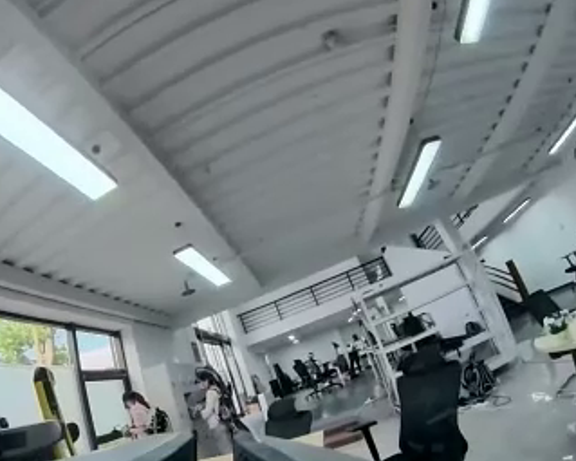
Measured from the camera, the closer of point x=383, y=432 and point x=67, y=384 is point x=67, y=384.
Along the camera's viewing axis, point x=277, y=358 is nineteen feet out.
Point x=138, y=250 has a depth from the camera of nine feet.
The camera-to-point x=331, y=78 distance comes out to seven feet.
